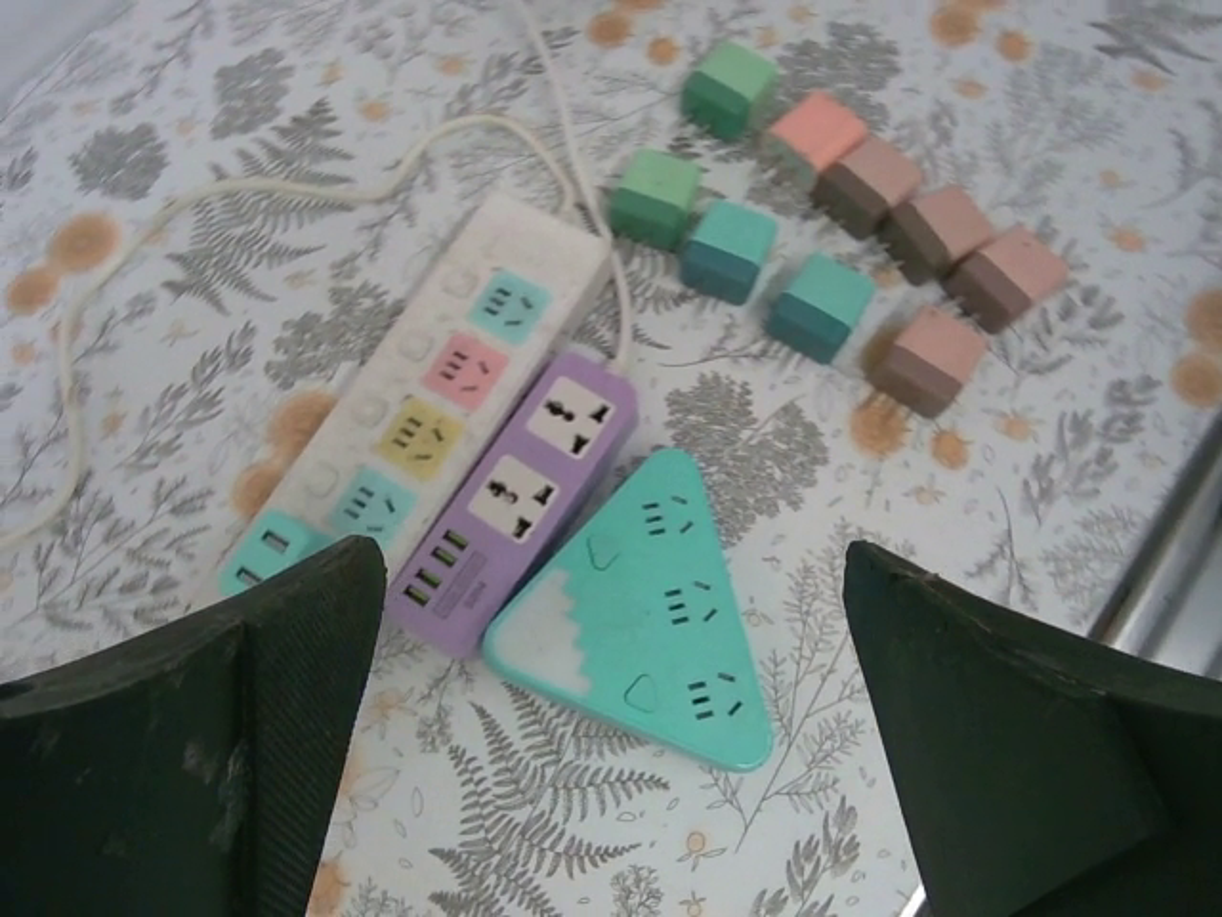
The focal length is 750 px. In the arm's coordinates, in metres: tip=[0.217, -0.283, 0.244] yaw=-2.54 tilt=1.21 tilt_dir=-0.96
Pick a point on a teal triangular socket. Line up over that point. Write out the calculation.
Teal triangular socket: pixel (625, 631)
Going straight down, the gripper lands at: (629, 648)
Error right in the image ≈ -0.001 m
Error up in the image ≈ 0.007 m
Image right, in the arm's axes = (cos(yaw), sin(yaw)) = (cos(-2.54), sin(-2.54)) = (-0.824, -0.566)
Image up, in the arm's axes = (-sin(yaw), cos(yaw)) = (0.566, -0.824)
Move = error right · image right + error up · image up = -0.001 · (-0.824, -0.566) + 0.007 · (0.566, -0.824) = (0.005, -0.005) m
Goal = tip + move = (0.217, -0.283) + (0.005, -0.005) = (0.222, -0.288) m
Length of the move = √(0.005² + (-0.005)²) = 0.007 m
Lined up before moving (within 0.02 m)? 0.007 < 0.02, so yes
